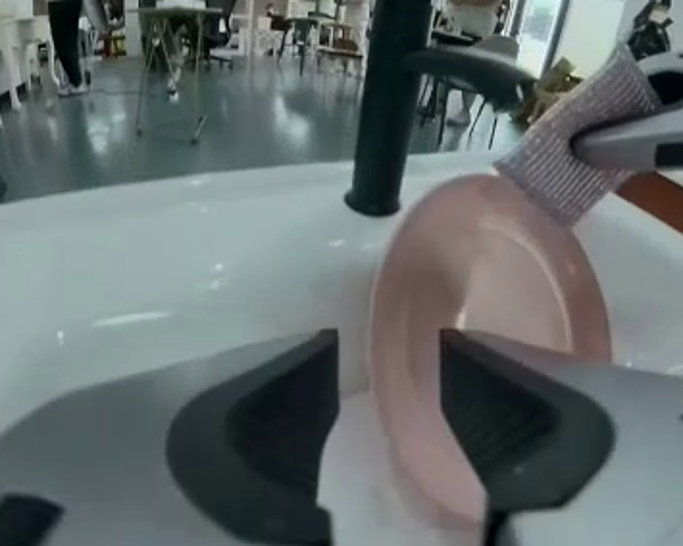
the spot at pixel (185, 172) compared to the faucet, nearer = The faucet
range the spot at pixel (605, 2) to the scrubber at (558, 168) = 4.60 m
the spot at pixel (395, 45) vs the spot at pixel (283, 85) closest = The spot at pixel (395, 45)
